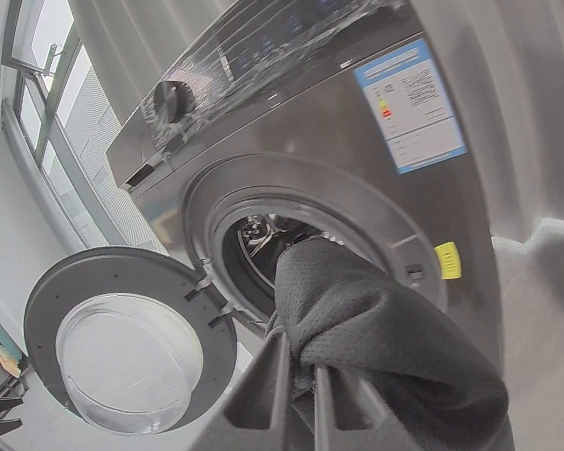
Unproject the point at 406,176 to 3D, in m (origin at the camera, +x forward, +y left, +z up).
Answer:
(0.238, -0.122, 0.046)

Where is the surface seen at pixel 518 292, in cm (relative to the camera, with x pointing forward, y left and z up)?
(58.5, -68.1, -22.0)

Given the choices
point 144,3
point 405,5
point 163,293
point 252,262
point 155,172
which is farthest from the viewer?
point 144,3

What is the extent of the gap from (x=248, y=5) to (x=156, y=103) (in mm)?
183

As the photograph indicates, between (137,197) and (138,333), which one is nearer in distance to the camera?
(138,333)

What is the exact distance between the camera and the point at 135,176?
449 millimetres

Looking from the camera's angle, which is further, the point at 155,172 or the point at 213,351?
the point at 213,351

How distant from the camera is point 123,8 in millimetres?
784

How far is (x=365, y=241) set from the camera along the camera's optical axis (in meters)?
0.315

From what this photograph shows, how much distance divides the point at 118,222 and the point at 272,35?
2698 mm

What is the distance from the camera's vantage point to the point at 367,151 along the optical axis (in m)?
0.241

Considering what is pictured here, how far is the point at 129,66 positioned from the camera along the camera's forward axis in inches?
36.78

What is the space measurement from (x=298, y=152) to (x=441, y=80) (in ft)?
0.524

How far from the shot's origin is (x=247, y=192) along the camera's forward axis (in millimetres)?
361

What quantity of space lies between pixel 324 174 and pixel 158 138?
0.837 feet

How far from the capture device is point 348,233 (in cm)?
31.7

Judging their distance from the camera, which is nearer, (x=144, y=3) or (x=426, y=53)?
(x=426, y=53)

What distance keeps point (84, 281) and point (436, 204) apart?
0.567 m

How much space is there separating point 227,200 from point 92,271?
299 mm

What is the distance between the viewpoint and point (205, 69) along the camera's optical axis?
0.263 m

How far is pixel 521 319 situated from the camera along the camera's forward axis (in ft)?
1.715

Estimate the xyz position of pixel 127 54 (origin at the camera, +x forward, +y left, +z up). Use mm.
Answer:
(904, 700, 727)

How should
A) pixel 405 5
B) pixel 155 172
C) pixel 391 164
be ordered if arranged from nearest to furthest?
pixel 405 5 → pixel 391 164 → pixel 155 172
